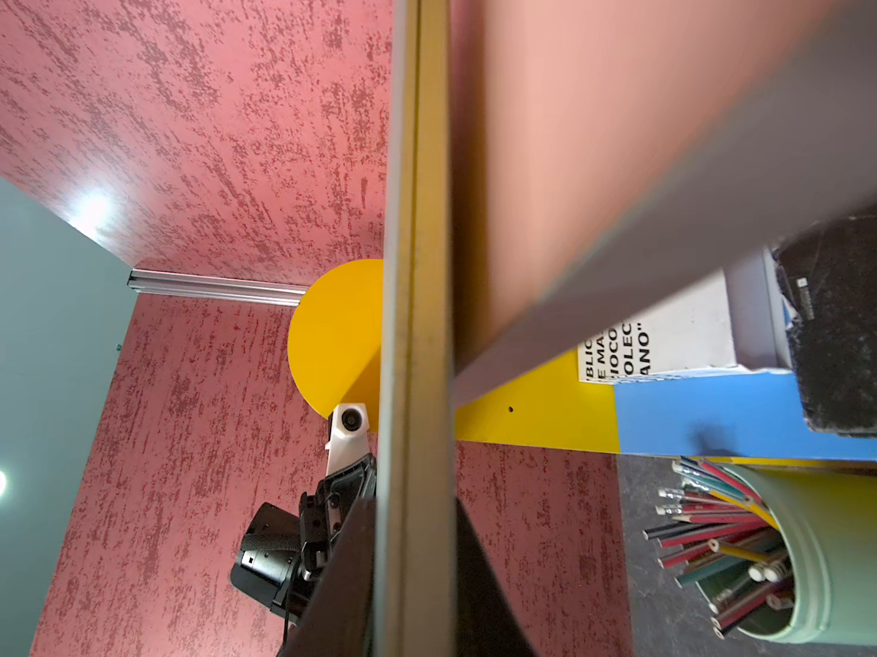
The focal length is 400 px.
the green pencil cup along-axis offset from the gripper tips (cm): 8.5
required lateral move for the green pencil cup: right
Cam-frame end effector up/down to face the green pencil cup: down
